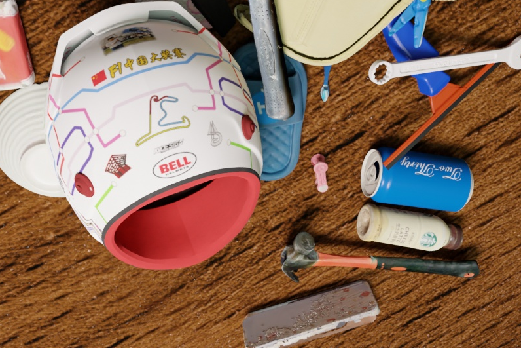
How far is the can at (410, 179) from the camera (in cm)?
86.6
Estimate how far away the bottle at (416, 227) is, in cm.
92.4
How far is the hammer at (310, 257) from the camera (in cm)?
93.3
